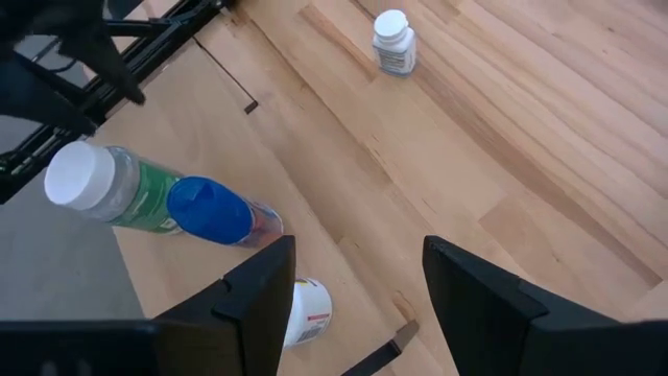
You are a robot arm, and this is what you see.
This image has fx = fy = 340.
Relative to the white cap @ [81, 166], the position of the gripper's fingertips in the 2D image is lower.
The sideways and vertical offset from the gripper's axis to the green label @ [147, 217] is 17 cm left and 7 cm down.
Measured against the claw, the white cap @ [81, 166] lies left.
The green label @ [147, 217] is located 25 cm from the end effector's fingertips.
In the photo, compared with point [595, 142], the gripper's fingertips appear lower.
